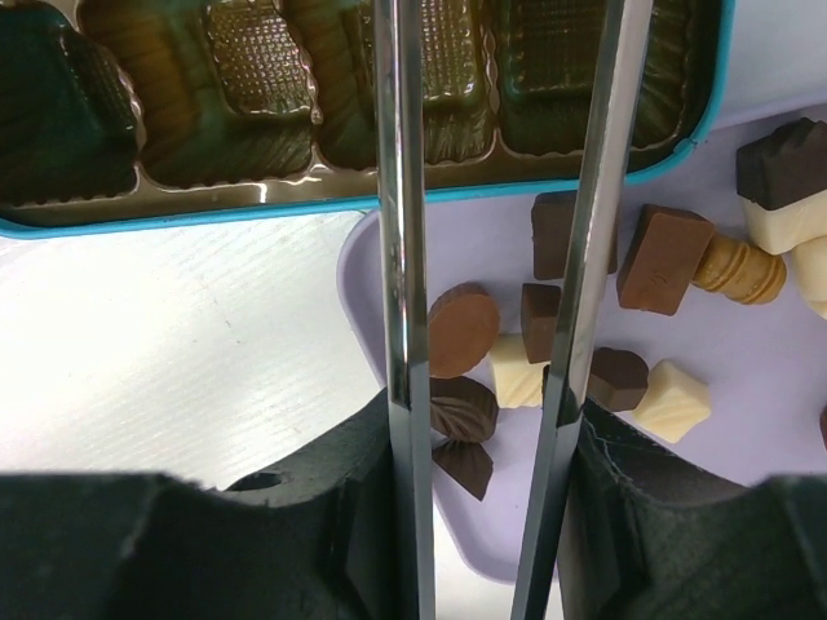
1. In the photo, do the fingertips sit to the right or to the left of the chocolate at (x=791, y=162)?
left
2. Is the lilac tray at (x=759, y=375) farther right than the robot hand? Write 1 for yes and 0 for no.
1
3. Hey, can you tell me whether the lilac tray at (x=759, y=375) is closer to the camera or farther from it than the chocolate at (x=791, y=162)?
farther
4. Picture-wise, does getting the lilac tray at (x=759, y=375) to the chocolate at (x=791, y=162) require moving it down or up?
up
